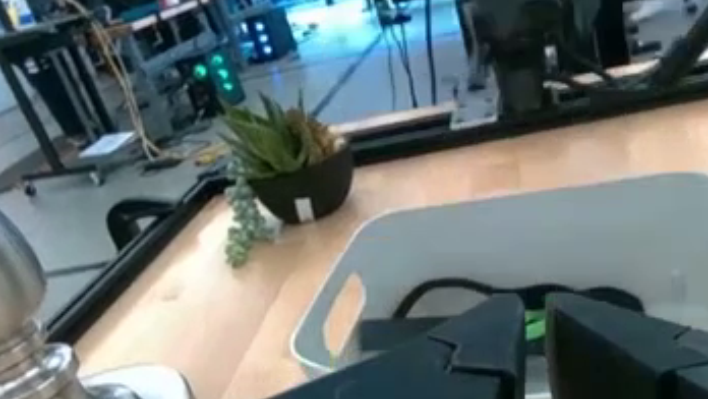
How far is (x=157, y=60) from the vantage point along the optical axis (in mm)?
4217

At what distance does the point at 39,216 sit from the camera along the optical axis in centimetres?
395.3

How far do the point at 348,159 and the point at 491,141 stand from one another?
0.153 meters

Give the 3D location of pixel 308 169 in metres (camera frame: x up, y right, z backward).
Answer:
(0.026, -0.037, -0.590)

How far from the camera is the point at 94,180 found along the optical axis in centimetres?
423.2

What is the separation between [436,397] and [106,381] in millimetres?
386

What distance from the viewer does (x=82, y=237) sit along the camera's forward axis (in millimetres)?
3439

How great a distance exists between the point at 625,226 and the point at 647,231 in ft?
0.040

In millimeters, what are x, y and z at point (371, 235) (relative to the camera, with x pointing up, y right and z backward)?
(-20, 11, -373)

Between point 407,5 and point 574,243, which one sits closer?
point 574,243

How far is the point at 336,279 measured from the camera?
1.109 feet

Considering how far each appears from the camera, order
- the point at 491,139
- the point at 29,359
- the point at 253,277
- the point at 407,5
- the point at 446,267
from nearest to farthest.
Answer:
the point at 29,359, the point at 446,267, the point at 253,277, the point at 491,139, the point at 407,5

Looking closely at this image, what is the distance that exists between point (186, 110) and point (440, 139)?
398.8 cm

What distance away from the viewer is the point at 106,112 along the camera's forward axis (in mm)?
4213

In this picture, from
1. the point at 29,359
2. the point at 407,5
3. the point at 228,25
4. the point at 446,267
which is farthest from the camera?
the point at 228,25

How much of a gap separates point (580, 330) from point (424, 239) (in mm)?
296

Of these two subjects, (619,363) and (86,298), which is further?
(86,298)

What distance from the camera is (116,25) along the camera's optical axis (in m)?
4.037

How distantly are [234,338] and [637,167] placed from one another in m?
0.340

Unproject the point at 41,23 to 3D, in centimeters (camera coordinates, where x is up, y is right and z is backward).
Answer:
(98.6, -171.7, -402.2)

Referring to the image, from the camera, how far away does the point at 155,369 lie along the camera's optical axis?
1.312ft

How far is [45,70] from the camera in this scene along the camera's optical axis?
412.9 cm

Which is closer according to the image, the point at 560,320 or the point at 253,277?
the point at 560,320
